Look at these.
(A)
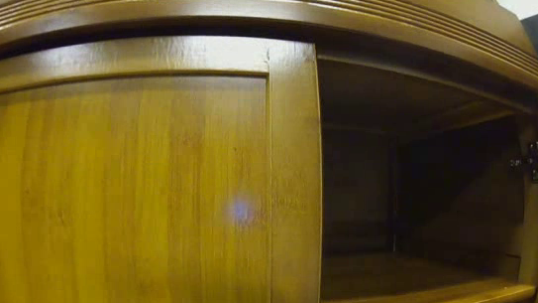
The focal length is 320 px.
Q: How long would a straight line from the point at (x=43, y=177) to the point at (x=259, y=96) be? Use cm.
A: 14.5
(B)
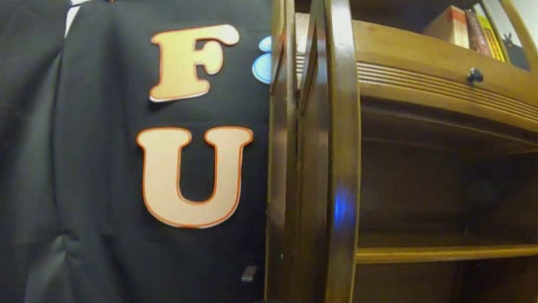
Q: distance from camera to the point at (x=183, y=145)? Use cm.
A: 90.1
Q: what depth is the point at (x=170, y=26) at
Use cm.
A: 101.9
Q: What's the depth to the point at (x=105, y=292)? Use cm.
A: 79.1
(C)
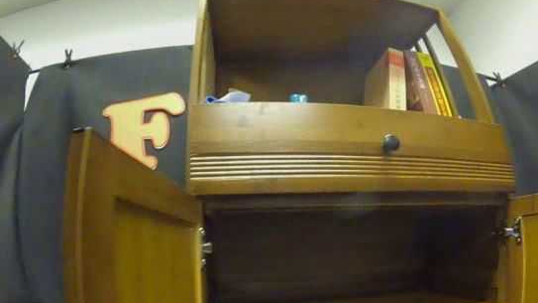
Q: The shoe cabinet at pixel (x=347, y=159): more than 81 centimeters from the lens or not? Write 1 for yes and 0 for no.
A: 0
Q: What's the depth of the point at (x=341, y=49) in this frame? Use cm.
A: 94.0
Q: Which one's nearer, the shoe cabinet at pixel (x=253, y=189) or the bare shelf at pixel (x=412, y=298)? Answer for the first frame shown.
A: shoe cabinet
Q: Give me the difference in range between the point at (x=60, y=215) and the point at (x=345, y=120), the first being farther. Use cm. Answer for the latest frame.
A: 36.9
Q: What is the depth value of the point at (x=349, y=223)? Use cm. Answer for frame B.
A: 12.2
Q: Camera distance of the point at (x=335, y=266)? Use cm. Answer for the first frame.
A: 42.3
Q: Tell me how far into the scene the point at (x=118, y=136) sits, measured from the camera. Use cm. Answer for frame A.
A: 17.3
